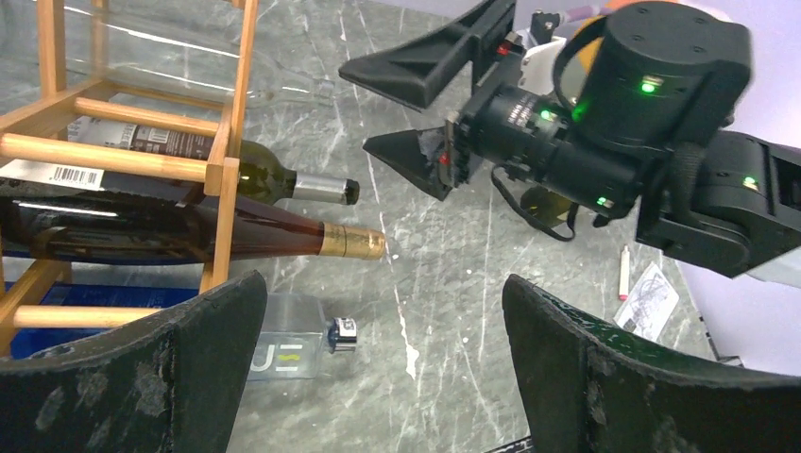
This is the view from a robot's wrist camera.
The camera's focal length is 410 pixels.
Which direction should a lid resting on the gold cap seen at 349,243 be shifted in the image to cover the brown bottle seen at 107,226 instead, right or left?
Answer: left
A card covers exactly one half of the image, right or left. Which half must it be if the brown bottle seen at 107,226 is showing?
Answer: right
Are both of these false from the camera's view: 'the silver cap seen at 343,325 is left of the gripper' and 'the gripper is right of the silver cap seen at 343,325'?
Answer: no
